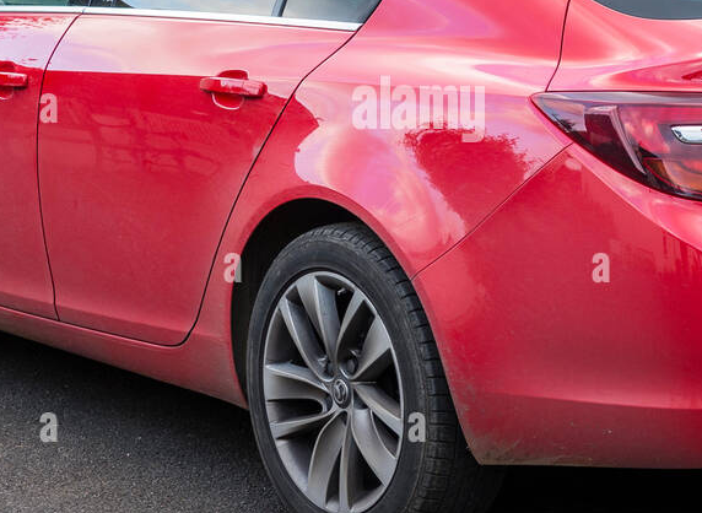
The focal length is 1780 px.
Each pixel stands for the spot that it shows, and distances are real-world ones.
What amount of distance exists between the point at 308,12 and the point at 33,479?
53.6 inches

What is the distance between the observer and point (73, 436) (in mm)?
4772

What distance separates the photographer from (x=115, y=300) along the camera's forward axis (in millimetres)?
4427

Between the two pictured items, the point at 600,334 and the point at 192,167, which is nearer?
the point at 600,334

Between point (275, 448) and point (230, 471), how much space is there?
1.66ft

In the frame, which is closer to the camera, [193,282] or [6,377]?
[193,282]

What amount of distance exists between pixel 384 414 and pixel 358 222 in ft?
1.32

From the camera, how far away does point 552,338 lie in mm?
3359

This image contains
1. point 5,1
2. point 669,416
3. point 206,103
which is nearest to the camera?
point 669,416

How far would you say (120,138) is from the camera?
4281 mm

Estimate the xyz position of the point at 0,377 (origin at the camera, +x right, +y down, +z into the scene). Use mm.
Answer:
(-1034, 355, 5325)

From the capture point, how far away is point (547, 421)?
3.42 m

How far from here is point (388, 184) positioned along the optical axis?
3.58 metres

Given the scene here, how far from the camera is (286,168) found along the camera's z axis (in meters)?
3.82

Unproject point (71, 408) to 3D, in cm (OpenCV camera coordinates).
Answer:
(-78, 42, 502)

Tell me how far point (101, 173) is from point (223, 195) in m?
0.49

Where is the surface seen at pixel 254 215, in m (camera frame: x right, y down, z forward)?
(-0.21, -0.09, 3.92)

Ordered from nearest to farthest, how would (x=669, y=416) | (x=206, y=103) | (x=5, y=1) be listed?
(x=669, y=416) < (x=206, y=103) < (x=5, y=1)

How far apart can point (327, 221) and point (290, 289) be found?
167mm

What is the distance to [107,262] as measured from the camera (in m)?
4.42

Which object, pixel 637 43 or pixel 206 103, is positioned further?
pixel 206 103

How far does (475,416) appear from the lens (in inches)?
137

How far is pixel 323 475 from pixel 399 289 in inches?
20.8
